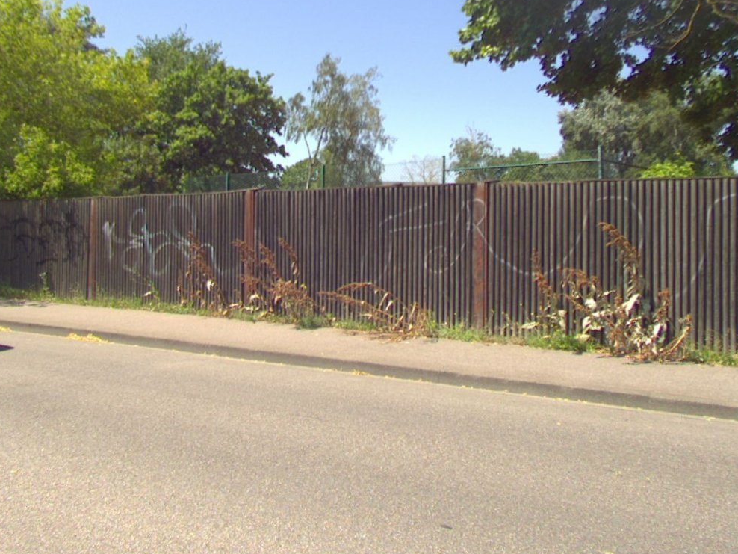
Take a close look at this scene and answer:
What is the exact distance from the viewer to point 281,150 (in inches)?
2715

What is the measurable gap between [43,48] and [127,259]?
7.49 meters

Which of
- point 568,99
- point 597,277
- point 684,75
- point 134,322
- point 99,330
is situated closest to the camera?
point 597,277

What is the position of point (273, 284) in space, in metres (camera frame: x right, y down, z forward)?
(-1.57, 0.12, 12.06)

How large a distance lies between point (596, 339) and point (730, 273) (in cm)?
162

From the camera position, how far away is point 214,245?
12648 mm

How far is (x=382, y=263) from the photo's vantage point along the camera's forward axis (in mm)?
11098

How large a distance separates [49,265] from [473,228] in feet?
30.1

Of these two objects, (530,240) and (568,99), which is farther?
(568,99)

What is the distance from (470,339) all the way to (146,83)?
13981 millimetres

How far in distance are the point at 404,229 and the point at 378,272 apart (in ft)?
2.43

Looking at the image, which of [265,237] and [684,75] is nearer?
[265,237]

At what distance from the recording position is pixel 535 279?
10.0 m

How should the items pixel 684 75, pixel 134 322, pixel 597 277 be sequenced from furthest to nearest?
pixel 684 75 > pixel 134 322 > pixel 597 277

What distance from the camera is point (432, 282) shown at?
35.1ft

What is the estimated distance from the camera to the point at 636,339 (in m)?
9.44

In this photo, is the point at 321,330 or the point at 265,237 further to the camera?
the point at 265,237

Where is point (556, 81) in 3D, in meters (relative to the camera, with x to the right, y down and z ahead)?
(4.20, -4.31, 17.20)

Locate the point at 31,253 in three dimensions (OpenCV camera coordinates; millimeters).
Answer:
(-7183, -446, 15186)

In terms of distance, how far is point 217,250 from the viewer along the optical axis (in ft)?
41.4

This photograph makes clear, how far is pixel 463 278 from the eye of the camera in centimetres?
1052

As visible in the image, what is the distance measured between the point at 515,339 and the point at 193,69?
62873 mm

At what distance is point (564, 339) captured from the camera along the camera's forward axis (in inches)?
376
